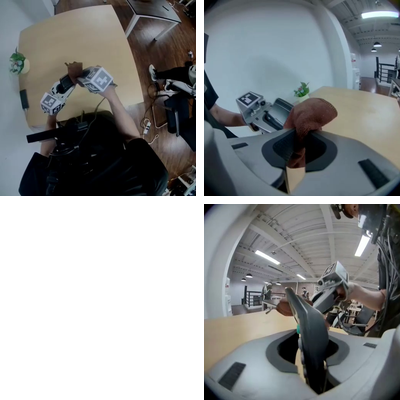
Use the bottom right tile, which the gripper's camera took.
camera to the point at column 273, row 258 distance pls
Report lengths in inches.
81.0

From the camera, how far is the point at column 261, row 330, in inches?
14.4

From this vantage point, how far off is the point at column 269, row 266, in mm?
3331

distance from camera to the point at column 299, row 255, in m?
2.441

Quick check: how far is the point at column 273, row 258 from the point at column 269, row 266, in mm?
1725

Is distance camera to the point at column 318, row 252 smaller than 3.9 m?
Yes

